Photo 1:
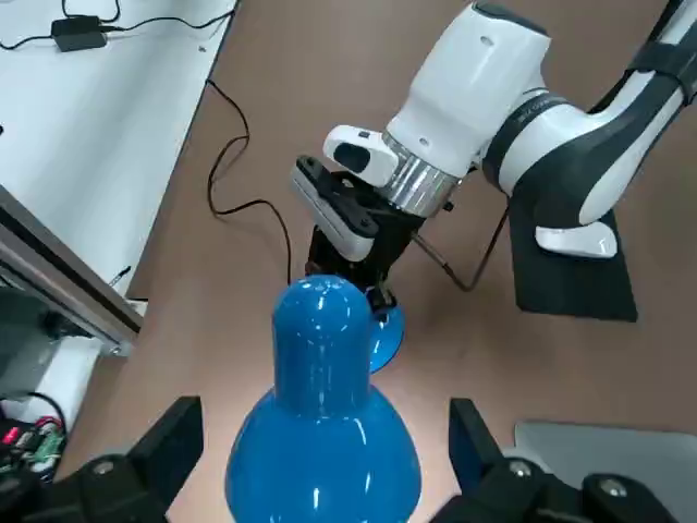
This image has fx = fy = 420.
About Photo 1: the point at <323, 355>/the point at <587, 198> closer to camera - the point at <323, 355>
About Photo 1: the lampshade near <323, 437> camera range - 16.5 cm
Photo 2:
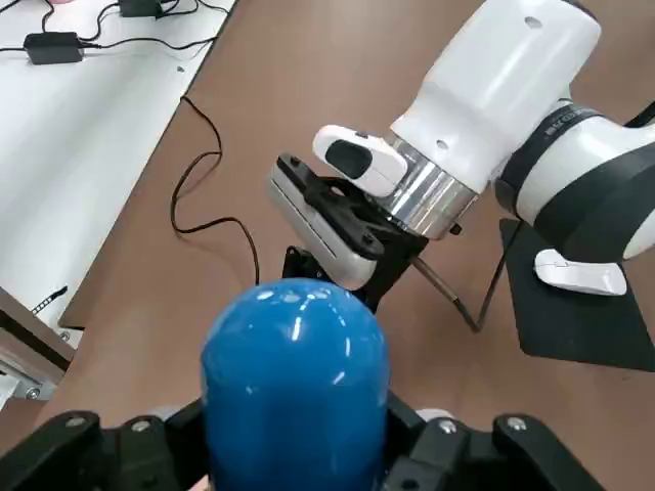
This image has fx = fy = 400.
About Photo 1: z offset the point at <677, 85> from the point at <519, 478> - 22.9 cm
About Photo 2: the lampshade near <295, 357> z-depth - 10.7 cm
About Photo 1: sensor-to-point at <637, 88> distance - 33.2 cm
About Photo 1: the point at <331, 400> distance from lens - 16.7 cm
